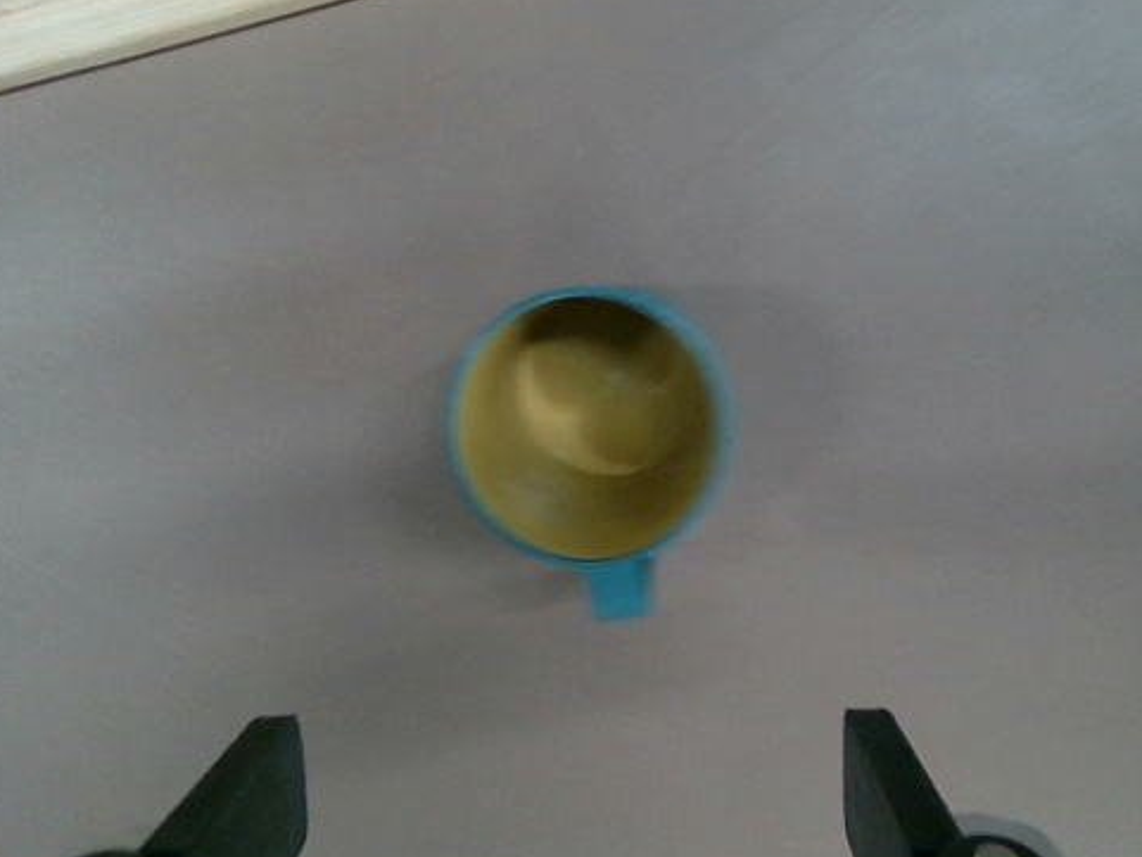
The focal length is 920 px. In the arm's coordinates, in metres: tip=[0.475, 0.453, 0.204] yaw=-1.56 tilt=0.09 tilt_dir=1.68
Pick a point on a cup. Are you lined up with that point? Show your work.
Cup: at (589, 423)
Where the gripper would land: (628, 549)
Gap right in the image ≈ -0.022 m
Gap up in the image ≈ 0.023 m
Image right, in the arm's axes = (cos(yaw), sin(yaw)) = (cos(-1.56), sin(-1.56)) = (0.011, -1.000)
Image up, in the arm's axes = (-sin(yaw), cos(yaw)) = (1.000, 0.011)
Move = gap right × image right + gap up × image up = -0.022 × (0.011, -1.000) + 0.023 × (1.000, 0.011) = (0.023, 0.022) m
Target = tip + move = (0.475, 0.453) + (0.023, 0.022) = (0.498, 0.475) m
Distance to move = √(0.023² + 0.022²) = 0.032 m
Lined up (within 0.02 m)? 0.032 ≥ 0.02, so no
